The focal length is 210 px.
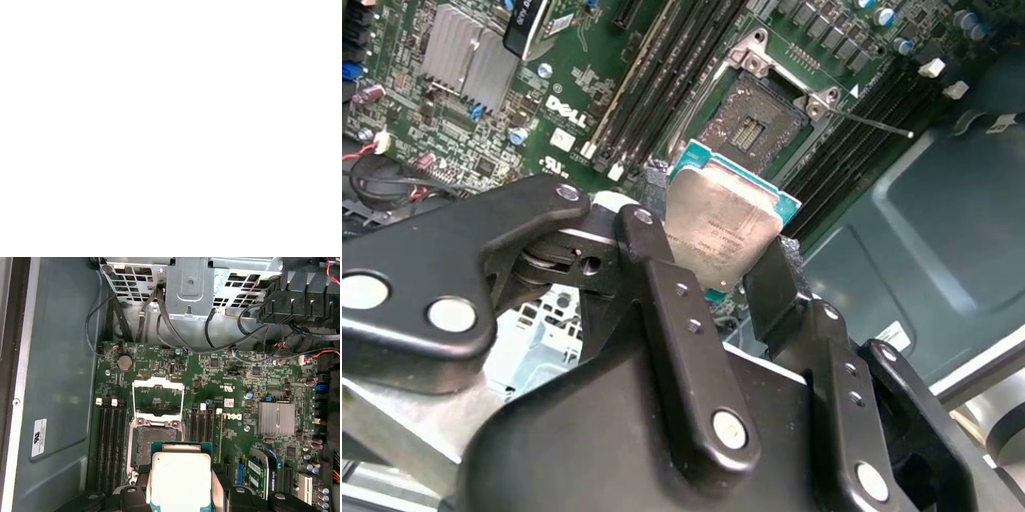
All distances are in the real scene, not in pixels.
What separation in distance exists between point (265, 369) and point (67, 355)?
0.25m

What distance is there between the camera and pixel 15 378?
139mm

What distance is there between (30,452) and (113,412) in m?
0.12

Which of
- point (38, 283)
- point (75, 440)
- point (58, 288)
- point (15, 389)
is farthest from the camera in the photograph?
point (75, 440)

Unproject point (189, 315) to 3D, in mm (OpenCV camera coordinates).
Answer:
(21, -72, 212)

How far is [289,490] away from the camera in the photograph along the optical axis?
0.27 meters

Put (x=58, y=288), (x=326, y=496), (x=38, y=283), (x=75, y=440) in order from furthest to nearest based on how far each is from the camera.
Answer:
(x=326, y=496) > (x=75, y=440) > (x=58, y=288) > (x=38, y=283)

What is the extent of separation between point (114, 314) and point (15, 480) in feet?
0.80

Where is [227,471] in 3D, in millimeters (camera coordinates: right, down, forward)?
(77, 110, 271)

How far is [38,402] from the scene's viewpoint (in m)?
0.17

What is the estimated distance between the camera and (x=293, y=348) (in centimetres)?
29.1

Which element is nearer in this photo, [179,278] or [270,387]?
[179,278]

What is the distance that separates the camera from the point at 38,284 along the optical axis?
0.526 ft

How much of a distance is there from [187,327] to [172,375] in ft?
0.25

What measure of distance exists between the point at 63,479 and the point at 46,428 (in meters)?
0.07

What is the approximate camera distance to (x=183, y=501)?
147 millimetres

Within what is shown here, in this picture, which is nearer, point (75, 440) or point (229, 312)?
point (75, 440)

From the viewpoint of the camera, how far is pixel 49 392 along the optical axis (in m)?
0.19

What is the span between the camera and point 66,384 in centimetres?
21.8

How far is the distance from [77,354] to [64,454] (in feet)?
0.36

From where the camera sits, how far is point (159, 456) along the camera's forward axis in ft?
0.49

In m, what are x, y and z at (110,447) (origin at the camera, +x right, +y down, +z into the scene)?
(-0.078, 0.082, 0.282)

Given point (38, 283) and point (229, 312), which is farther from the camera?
point (229, 312)
